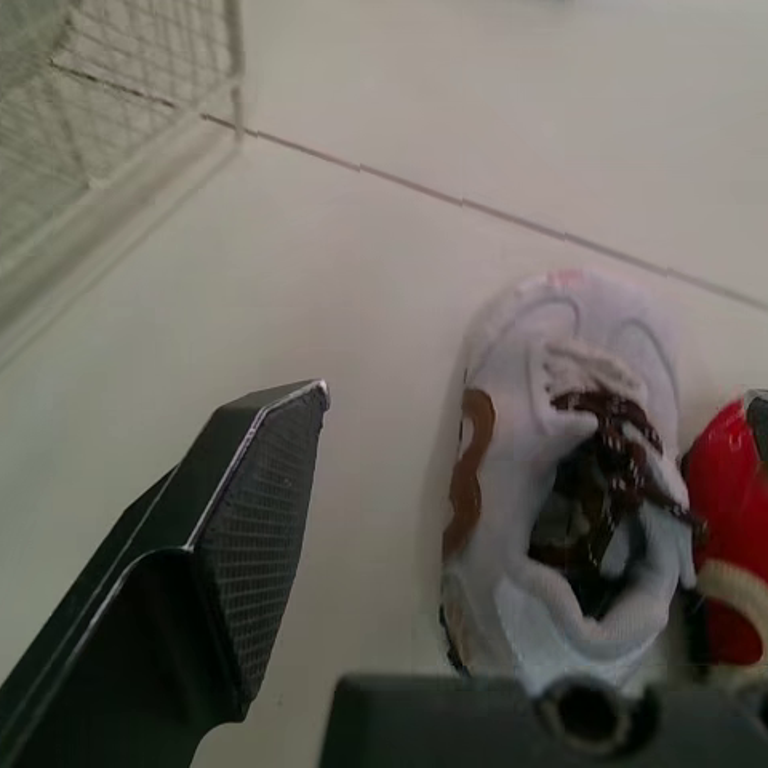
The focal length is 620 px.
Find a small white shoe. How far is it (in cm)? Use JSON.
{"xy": [575, 335], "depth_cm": 21.3}
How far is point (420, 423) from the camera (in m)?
0.220
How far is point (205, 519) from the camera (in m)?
0.062
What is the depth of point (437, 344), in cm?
24.0
